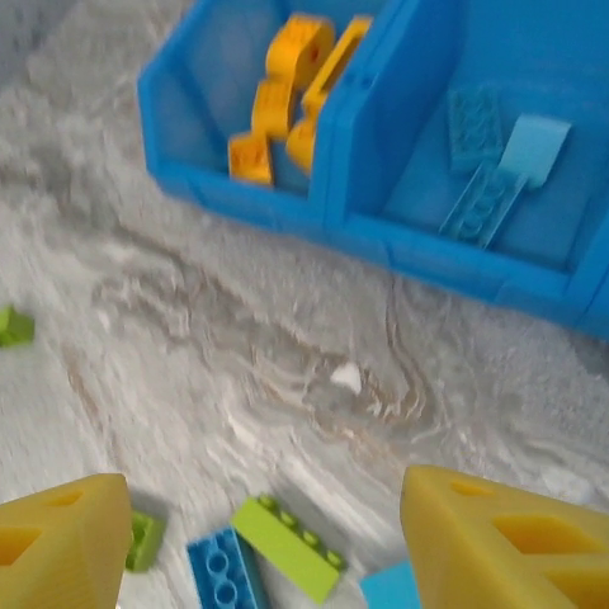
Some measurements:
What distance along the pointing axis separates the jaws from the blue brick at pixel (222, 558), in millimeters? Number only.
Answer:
124
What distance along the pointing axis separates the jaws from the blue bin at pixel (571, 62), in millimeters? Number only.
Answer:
345
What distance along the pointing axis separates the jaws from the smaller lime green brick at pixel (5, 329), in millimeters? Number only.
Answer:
271
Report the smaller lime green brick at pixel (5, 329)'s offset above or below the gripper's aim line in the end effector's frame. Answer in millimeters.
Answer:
down: 109
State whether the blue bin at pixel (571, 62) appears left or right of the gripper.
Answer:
right
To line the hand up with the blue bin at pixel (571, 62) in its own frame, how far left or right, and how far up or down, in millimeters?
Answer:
right: 238 / up: 80
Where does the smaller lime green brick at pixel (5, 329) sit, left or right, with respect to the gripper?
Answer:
left
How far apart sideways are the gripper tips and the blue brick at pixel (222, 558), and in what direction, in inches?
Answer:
left: 0.8
